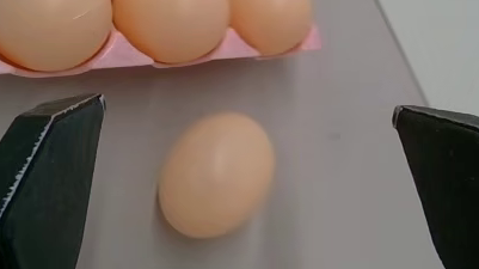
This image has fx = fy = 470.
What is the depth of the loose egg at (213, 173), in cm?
16.7
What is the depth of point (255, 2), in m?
0.186
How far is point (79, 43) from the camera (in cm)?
15.2
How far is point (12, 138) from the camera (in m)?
0.069
